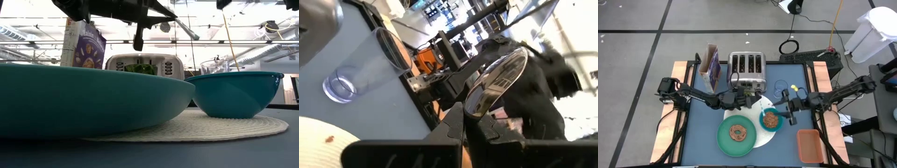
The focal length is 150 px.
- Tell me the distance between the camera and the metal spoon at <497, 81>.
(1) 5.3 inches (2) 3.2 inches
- 2
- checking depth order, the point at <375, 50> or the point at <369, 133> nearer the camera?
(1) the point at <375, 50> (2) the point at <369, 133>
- 1
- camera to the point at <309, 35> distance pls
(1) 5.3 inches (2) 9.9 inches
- 1
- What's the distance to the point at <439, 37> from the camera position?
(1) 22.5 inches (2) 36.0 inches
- 2
